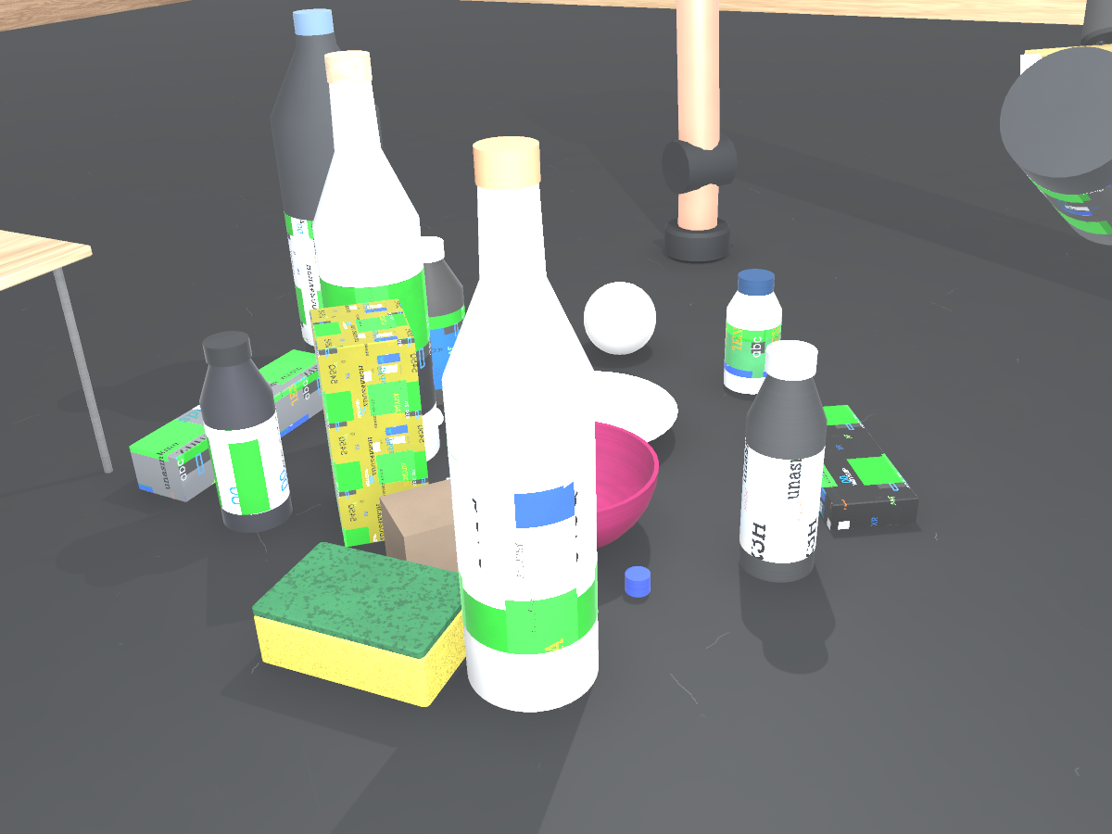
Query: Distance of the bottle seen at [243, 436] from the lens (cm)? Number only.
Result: 72.9
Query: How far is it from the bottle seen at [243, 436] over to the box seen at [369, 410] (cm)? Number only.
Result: 9.5
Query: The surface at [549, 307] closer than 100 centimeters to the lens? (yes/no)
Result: Yes
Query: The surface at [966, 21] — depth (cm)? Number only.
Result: 275.1
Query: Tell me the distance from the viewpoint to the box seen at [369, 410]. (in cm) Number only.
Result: 70.2
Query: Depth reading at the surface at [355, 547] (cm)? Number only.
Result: 74.4
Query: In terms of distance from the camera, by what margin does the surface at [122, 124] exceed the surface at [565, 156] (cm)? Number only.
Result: 30.1
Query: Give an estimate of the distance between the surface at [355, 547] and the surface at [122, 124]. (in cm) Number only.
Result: 152.1
